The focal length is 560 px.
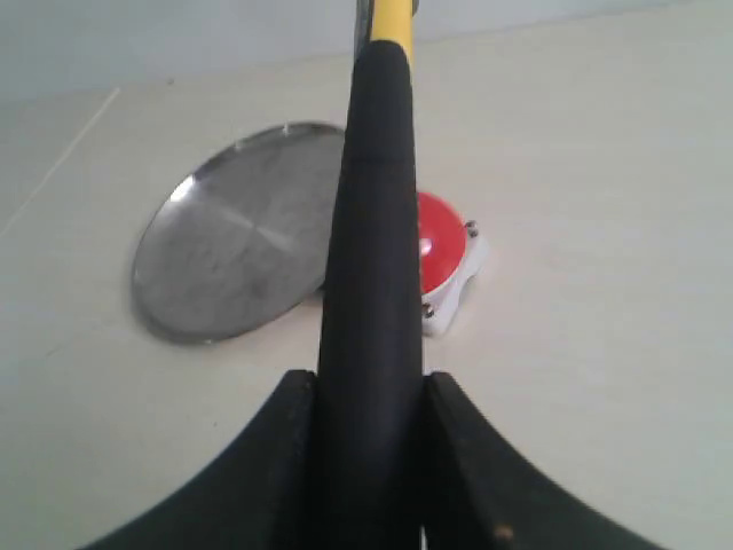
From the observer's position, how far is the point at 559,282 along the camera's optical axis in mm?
377

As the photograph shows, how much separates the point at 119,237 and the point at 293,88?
25.6 centimetres

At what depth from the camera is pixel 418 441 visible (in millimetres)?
104

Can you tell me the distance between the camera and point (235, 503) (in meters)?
0.070

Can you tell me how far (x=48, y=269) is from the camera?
644 mm

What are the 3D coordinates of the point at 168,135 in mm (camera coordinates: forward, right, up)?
(710, -245, 148)

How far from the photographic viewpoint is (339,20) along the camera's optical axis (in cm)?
61.8

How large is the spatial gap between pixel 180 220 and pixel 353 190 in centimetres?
48.0

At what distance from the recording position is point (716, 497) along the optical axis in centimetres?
27.4

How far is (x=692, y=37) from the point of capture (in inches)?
18.13

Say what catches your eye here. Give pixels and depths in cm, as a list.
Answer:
- handle (373,230): 12.2 cm

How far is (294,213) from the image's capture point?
1.697 ft

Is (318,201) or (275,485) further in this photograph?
(318,201)

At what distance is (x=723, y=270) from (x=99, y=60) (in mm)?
819

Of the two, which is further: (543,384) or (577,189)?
(577,189)

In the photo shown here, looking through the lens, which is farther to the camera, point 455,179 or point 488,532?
point 455,179

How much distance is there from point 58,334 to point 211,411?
0.235 m

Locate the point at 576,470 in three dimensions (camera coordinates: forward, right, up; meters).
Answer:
(0.306, 0.114, -0.116)
